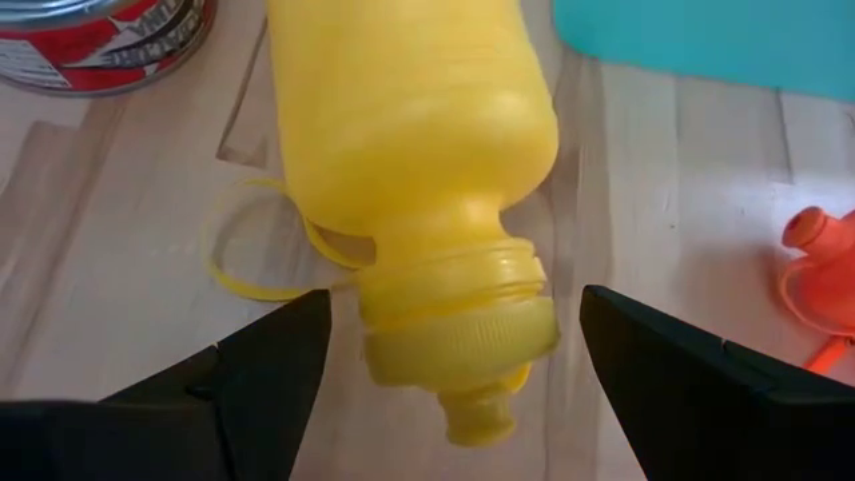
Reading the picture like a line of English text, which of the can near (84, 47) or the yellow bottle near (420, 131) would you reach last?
the yellow bottle

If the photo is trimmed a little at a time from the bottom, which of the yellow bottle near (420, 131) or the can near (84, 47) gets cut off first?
the yellow bottle

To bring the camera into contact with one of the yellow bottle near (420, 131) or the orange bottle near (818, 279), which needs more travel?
the orange bottle

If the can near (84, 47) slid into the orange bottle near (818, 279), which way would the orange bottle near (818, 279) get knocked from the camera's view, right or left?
right

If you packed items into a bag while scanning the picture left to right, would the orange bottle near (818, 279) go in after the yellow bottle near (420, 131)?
yes

